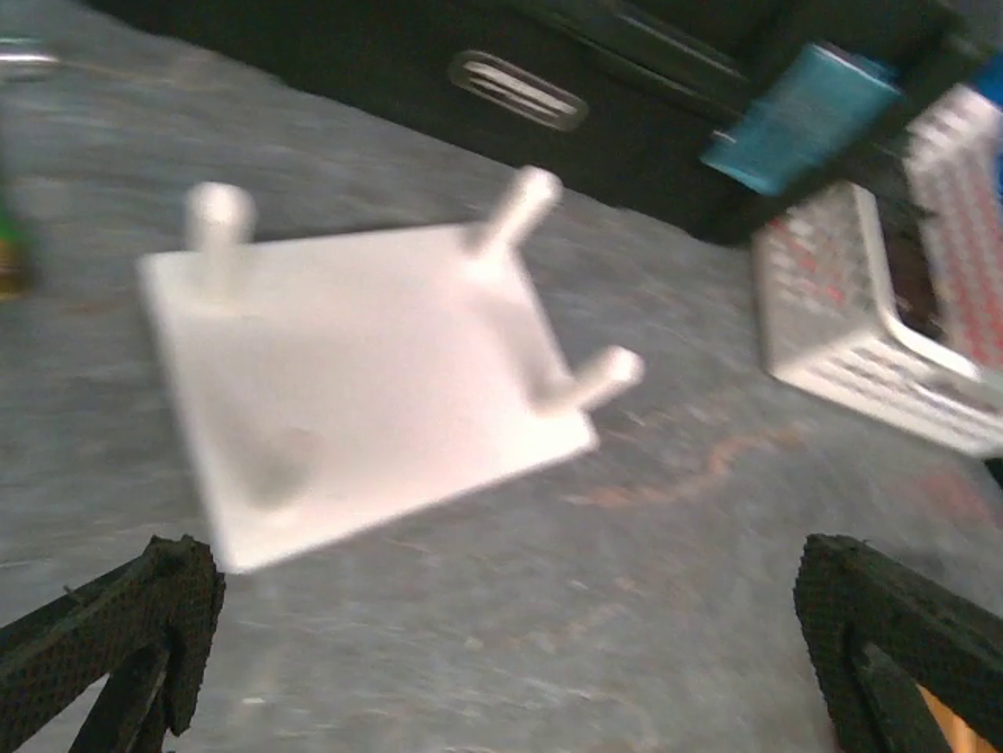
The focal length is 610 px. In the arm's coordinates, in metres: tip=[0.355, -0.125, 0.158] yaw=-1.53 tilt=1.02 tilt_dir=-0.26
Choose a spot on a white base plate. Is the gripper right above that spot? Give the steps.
White base plate: pixel (367, 385)
Where the gripper would land: (340, 663)
Error right in the picture ≈ -0.007 m, ignoring height (the point only appears right of the landing spot because of the viewpoint)
Error up in the picture ≈ 0.100 m
Picture right, in the arm's axes = (cos(yaw), sin(yaw)) = (cos(-1.53), sin(-1.53)) = (0.041, -0.999)
Picture up, in the arm's axes = (-sin(yaw), cos(yaw)) = (0.999, 0.041)
Move = error right * picture right + error up * picture up = -0.007 * (0.041, -0.999) + 0.100 * (0.999, 0.041) = (0.100, 0.011) m
Goal = tip + move = (0.355, -0.125) + (0.100, 0.011) = (0.455, -0.114) m
Length of the move = sqrt(0.100^2 + 0.011^2) = 0.101 m
Lined up (within 0.02 m)? 0.101 >= 0.02, so no
